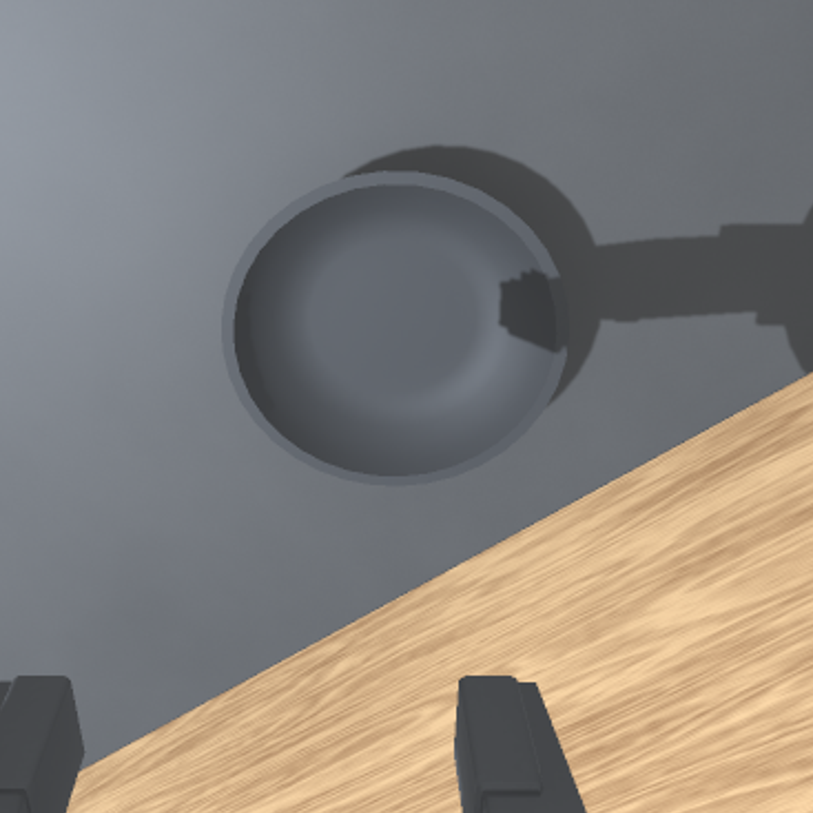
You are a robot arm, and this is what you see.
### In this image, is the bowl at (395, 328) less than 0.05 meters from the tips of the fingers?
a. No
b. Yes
a

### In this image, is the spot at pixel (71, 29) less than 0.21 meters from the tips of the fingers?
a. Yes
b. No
a

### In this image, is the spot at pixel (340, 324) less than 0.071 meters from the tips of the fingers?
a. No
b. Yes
a

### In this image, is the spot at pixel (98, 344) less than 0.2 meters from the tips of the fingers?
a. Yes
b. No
a

